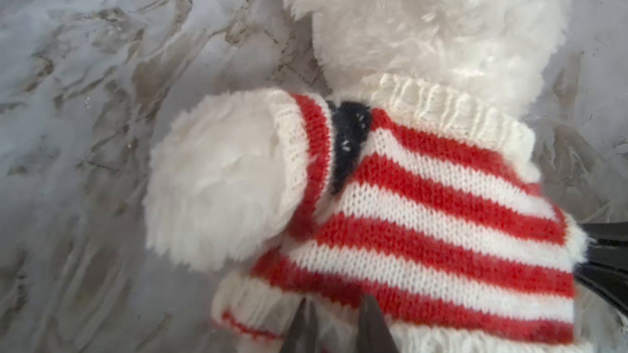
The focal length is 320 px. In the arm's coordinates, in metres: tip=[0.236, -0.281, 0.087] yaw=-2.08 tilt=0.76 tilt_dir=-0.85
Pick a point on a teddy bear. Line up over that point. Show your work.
Teddy bear: at (372, 189)
Going straight down, the gripper lands at: (334, 321)
Gap right in the image ≈ 0.012 m
Gap up in the image ≈ 0.036 m
Image right, in the arm's axes = (cos(yaw), sin(yaw)) = (cos(-2.08), sin(-2.08)) = (-0.487, -0.873)
Image up, in the arm's axes = (-sin(yaw), cos(yaw)) = (0.873, -0.487)
Move = gap right · image right + gap up · image up = 0.012 · (-0.487, -0.873) + 0.036 · (0.873, -0.487) = (0.026, -0.028) m
Target = tip + move = (0.236, -0.281) + (0.026, -0.028) = (0.262, -0.309) m
Length of the move = √(0.026² + (-0.028)²) = 0.038 m
Lined up before moving (within 0.02 m)? 0.038 ≥ 0.02, so no
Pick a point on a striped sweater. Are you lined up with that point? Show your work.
Striped sweater: at (425, 224)
Going straight down, the gripper lands at: (334, 321)
Gap right in the image ≈ 0.030 m
Gap up in the image ≈ 0.027 m
Image right, in the arm's axes = (cos(yaw), sin(yaw)) = (cos(-2.08), sin(-2.08)) = (-0.487, -0.873)
Image up, in the arm's axes = (-sin(yaw), cos(yaw)) = (0.873, -0.487)
Move = gap right · image right + gap up · image up = 0.030 · (-0.487, -0.873) + 0.027 · (0.873, -0.487) = (0.009, -0.039) m
Target = tip + move = (0.236, -0.281) + (0.009, -0.039) = (0.245, -0.320) m
Length of the move = √(0.009² + (-0.039)²) = 0.040 m
Lined up (within 0.02 m)? 0.040 ≥ 0.02, so no
